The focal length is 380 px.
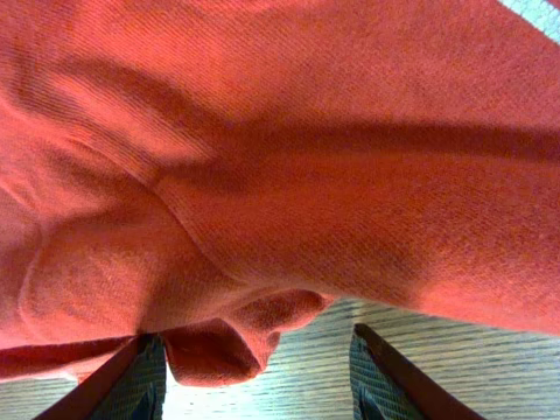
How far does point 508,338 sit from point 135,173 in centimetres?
9.7

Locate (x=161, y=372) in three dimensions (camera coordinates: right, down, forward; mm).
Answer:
(-29, 40, 90)

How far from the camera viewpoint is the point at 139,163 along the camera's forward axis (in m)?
0.09

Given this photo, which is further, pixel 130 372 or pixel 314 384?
pixel 314 384

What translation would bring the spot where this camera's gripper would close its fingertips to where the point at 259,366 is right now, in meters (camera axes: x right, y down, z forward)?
(0.001, 0.006, 0.002)

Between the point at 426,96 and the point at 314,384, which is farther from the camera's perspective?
the point at 314,384

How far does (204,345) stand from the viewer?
97 millimetres

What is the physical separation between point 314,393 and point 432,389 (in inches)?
2.19

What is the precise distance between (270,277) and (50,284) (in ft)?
0.18

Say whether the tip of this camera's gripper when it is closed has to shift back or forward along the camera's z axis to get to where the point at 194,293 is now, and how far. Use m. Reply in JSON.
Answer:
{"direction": "back", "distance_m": 0.020}

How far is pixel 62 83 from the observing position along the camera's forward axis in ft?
0.27

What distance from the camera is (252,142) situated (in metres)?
0.08

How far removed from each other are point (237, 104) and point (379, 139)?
0.099 ft

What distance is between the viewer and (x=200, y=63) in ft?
0.26

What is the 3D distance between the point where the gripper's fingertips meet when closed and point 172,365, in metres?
0.02

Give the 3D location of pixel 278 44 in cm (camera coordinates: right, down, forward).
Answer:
(0.0, -3.2, 7.3)

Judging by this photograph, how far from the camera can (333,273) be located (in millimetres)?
65

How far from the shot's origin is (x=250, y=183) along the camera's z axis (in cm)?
7.9

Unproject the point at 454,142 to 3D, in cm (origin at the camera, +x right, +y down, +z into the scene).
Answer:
(3.3, -1.3, 7.3)

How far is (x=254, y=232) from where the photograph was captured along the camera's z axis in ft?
0.23

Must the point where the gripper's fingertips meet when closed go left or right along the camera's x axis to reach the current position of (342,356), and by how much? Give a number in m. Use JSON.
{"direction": "right", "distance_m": 0.023}

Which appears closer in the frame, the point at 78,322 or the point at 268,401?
the point at 78,322

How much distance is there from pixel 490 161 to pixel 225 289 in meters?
0.06

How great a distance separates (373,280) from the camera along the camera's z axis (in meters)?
0.06
